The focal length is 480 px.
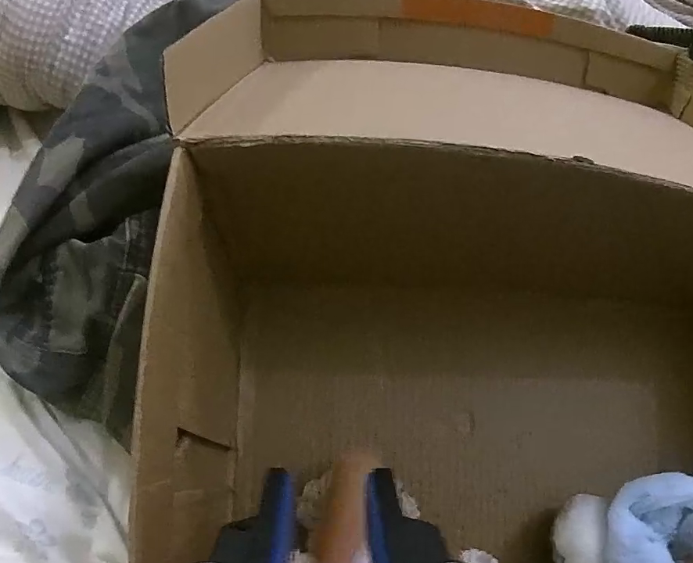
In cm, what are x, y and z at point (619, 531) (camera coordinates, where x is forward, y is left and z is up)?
(14.8, -10.9, -9.3)

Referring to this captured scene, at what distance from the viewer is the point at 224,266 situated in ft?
0.624

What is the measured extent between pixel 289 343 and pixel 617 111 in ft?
0.722

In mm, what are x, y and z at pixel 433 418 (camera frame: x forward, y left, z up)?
(207, -40, -61)

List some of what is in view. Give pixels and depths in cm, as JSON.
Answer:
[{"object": "tan limb", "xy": [346, 512], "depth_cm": 16.8}, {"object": "camouflage garment", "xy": [76, 262], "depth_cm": 21.2}, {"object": "open cardboard box", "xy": [490, 199], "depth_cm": 15.8}]

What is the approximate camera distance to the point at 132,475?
98 millimetres

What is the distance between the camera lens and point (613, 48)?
26.6cm

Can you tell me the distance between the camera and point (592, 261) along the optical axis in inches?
7.71

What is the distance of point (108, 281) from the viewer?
20.1 cm

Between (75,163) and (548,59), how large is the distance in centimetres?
29.0

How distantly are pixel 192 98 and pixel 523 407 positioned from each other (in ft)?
0.627

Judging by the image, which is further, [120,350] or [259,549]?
[120,350]

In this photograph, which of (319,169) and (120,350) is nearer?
(319,169)

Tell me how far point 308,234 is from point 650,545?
18.4 cm

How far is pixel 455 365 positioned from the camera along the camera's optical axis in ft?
0.713

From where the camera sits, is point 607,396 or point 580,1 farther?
point 580,1

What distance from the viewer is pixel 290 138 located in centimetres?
13.6

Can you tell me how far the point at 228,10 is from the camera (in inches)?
7.68
